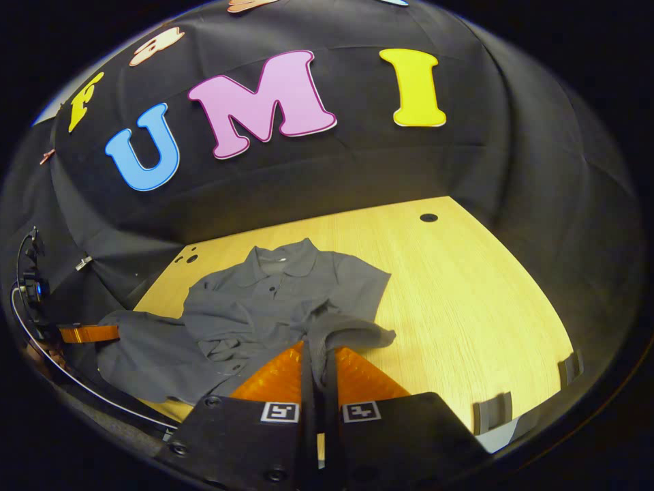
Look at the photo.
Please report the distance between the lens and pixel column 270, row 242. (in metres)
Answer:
Close to 0.669 m.
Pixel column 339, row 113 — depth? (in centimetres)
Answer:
The camera is 46.9 cm from pixel column 339, row 113.
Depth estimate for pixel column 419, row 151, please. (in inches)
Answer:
21.6 in or so.
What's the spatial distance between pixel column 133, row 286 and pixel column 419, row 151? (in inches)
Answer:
Straight line: 48.0 in.
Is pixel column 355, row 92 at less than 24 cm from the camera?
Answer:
no
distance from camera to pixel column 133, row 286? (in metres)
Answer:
Its depth is about 0.651 m.
